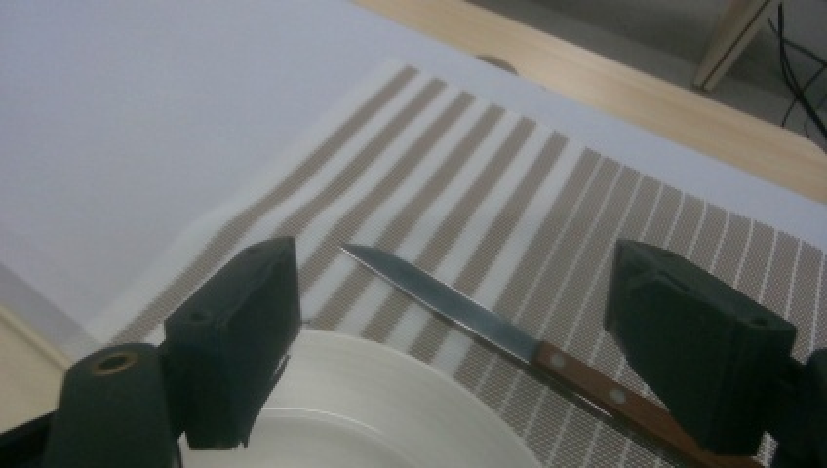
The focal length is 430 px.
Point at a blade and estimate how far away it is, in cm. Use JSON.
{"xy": [435, 295], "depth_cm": 21.1}
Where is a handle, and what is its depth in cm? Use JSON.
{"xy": [642, 414], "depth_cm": 18.0}
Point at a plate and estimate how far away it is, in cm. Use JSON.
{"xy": [363, 410], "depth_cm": 15.5}
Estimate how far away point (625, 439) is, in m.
0.18
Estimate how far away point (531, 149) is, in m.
0.27
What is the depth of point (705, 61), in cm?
126.7
